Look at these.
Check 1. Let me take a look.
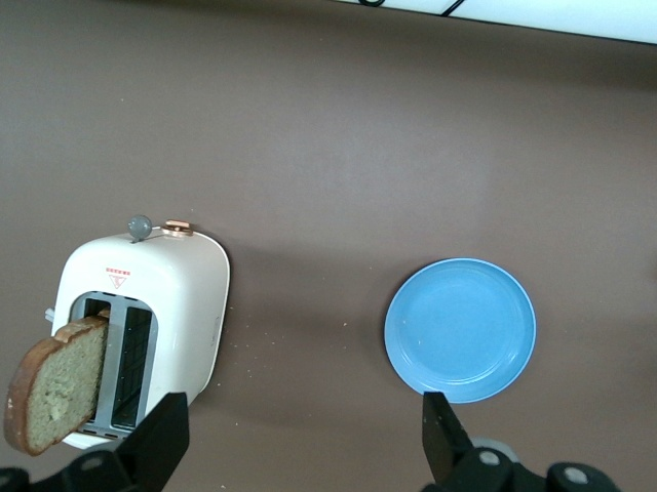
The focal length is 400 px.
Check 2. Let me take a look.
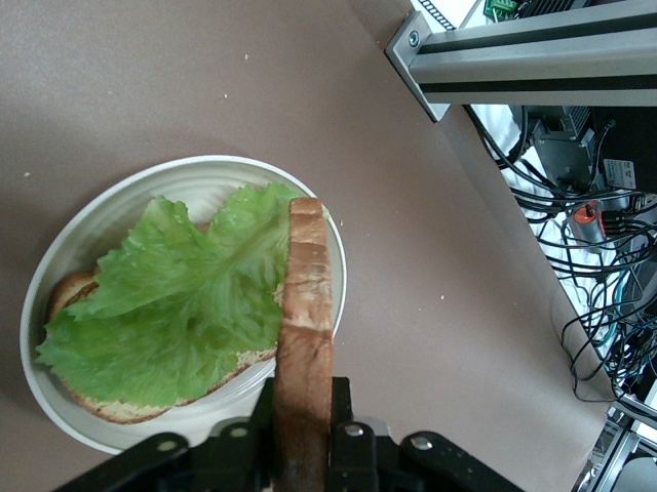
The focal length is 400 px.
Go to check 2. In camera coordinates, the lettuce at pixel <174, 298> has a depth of 8.2 inches.
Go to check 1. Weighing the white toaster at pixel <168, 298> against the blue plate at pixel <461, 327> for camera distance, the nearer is the white toaster.
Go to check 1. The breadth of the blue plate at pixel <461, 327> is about 7.9 inches.
